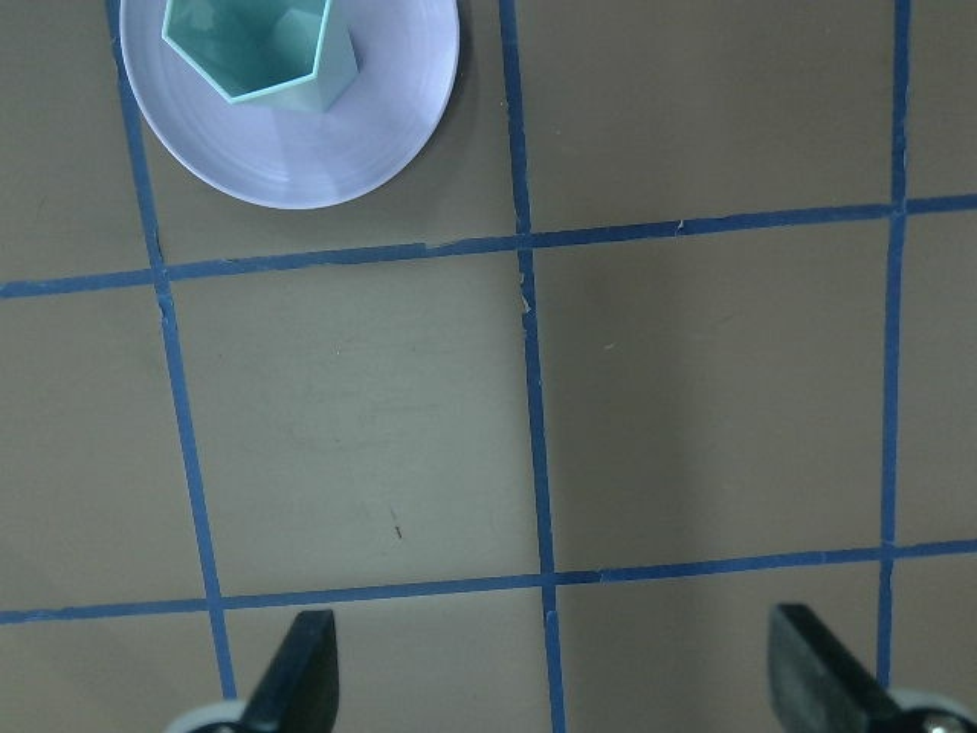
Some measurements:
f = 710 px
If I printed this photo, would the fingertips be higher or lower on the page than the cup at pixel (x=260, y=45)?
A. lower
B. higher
A.
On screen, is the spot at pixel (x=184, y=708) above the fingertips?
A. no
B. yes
A.
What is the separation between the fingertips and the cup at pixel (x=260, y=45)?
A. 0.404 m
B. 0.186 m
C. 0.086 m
A.
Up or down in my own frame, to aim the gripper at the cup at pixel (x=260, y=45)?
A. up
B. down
A.
